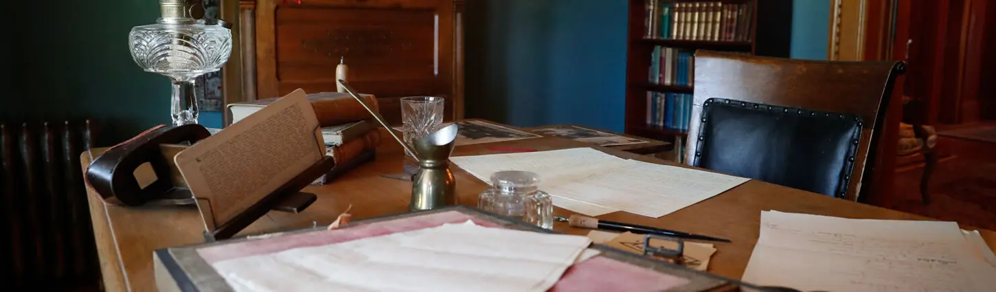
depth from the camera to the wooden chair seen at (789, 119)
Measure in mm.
2736

